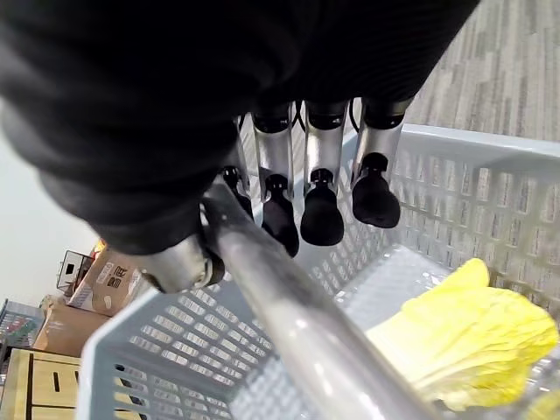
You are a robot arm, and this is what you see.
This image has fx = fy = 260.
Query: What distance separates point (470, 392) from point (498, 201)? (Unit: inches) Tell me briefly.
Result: Estimated: 6.1 in.
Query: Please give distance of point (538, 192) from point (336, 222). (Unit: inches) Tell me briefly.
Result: It comes to 6.4 in.
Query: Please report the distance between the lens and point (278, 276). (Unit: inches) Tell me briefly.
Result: I'd estimate 3.0 in.
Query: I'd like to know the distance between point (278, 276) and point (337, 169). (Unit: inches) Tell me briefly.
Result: Roughly 3.4 in.
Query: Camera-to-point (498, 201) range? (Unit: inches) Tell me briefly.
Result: I'd say 8.3 in.
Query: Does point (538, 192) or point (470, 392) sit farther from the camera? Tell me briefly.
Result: Point (470, 392) is further.
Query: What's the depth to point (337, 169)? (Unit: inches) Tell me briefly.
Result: I'd estimate 5.6 in.
